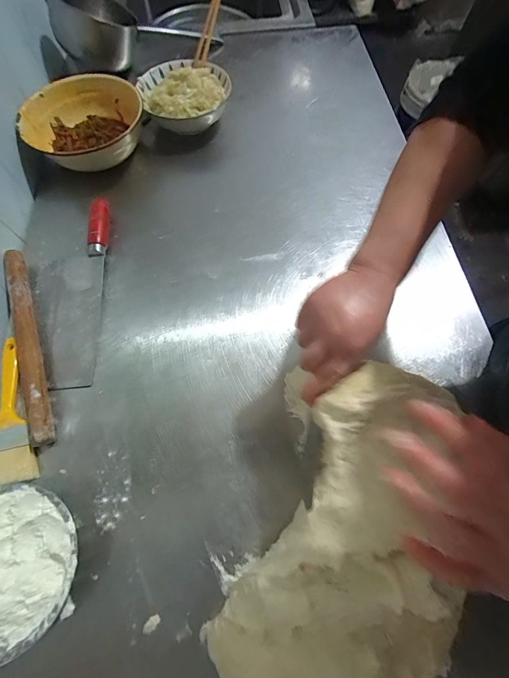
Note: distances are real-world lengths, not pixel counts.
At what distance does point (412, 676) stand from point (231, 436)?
27.2cm

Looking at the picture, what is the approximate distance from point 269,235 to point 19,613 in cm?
55.2

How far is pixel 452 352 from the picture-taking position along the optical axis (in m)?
0.42

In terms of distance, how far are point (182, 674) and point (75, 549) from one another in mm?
203

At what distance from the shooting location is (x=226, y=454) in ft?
1.25

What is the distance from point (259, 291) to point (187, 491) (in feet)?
0.95

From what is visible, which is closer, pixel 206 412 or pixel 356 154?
pixel 206 412

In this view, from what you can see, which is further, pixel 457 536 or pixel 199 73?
pixel 199 73

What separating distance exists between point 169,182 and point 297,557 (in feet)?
1.97

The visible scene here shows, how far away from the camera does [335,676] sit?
250 millimetres

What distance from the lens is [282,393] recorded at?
0.41 m

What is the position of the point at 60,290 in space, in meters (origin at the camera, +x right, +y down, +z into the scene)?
(-0.292, -0.074, 0.459)

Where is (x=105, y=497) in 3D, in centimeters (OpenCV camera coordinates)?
(-18.0, 19.1, 36.7)

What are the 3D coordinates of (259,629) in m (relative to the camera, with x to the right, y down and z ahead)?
(0.004, 0.256, 0.269)

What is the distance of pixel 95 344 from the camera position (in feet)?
1.43

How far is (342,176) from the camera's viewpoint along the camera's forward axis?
564 millimetres

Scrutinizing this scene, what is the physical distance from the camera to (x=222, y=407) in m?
0.40

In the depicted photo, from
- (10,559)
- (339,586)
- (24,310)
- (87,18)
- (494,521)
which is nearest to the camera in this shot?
(494,521)

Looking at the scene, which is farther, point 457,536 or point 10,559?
point 10,559

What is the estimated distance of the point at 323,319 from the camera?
0.884ft

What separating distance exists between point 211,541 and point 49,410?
0.26 meters

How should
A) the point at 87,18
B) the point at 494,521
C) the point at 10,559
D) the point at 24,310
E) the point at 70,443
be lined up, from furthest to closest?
the point at 87,18
the point at 24,310
the point at 70,443
the point at 10,559
the point at 494,521

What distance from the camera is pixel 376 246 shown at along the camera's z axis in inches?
11.13
